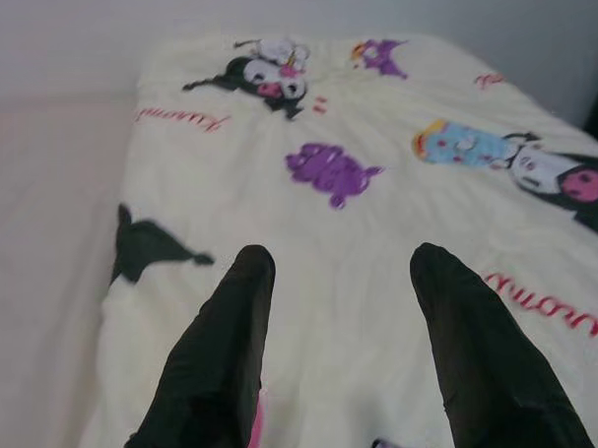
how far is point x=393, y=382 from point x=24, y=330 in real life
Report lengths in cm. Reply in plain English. Close to 33.9 cm.
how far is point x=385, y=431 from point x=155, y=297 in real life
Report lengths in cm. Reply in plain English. Close to 20.7 cm.
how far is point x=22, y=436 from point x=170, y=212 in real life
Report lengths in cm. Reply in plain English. Close to 22.0 cm.
